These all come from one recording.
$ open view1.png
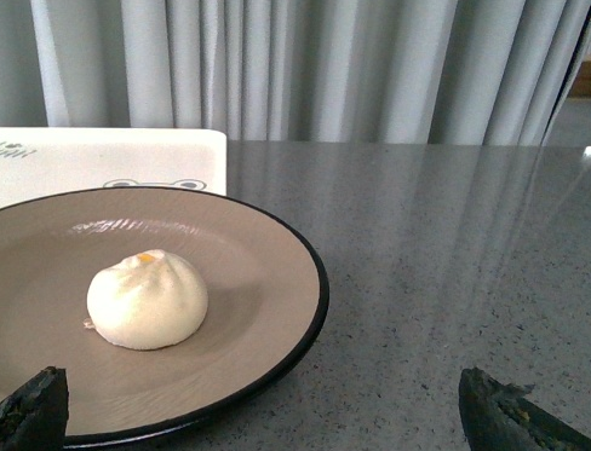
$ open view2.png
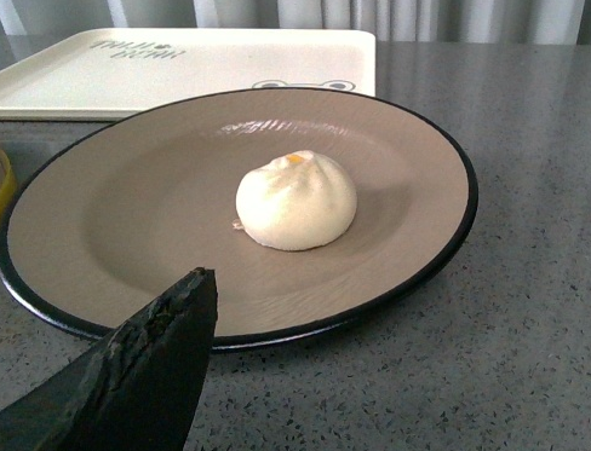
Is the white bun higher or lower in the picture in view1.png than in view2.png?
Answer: Lower.
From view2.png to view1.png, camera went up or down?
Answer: Up.
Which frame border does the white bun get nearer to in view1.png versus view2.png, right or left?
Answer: Left.
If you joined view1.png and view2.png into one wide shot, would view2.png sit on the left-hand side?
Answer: Yes.
